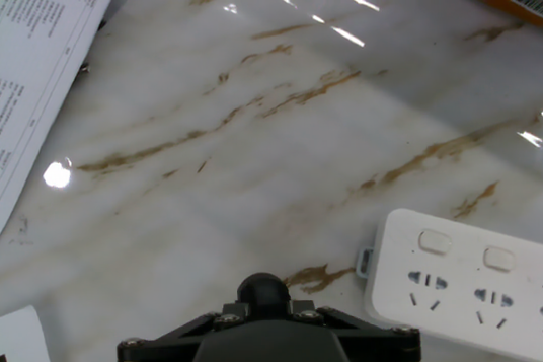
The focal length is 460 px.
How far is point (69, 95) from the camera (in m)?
0.358
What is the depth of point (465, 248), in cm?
29.7
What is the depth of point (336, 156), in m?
0.346
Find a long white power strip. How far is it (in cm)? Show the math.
Pixel: (490, 289)
Edges: (473, 345), (502, 234)
Apparent size = √((502 − 473)² + (345 − 234)²) = 115 px
Physical size ≈ 7.4 cm
Distance = focal length × physical size / apparent size = 460 × 7.4 / 115 = 29.6 cm
